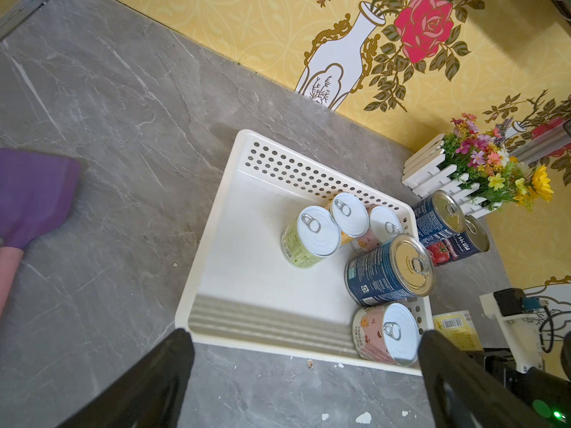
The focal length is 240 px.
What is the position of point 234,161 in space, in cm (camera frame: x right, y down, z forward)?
(-6.6, -6.5, 31.9)

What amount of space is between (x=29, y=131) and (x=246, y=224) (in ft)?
0.929

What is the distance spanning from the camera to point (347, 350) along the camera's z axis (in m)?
0.360

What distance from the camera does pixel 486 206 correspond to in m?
0.546

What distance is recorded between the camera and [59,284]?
268 mm

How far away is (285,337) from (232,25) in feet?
1.819

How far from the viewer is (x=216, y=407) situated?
27.7cm

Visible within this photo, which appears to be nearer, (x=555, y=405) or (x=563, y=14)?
(x=555, y=405)

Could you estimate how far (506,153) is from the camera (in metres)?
0.481

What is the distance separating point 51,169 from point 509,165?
29.74 inches

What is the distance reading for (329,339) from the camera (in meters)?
0.356

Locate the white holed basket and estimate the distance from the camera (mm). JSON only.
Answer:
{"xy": [200, 259], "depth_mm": 251}

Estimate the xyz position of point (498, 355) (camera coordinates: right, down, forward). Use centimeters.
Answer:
(27.8, 17.3, 29.6)

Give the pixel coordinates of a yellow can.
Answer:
[454, 328]

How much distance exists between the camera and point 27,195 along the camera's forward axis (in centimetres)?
27.8

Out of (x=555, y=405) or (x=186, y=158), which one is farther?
(x=186, y=158)

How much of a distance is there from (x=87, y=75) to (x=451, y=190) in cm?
74.1

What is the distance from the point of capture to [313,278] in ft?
1.271

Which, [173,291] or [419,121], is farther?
[419,121]
